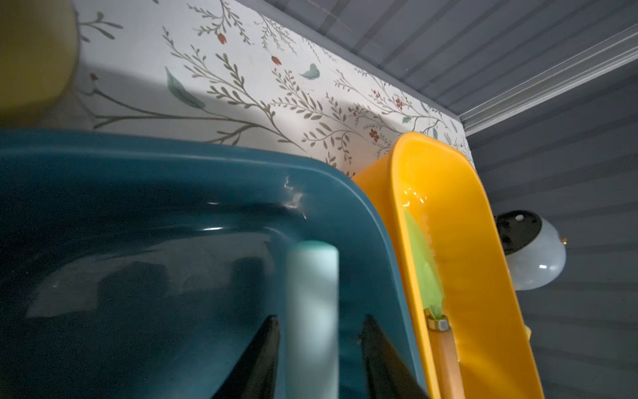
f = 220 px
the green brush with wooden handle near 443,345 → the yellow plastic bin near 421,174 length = 14.3 cm
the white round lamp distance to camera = 23.1 cm
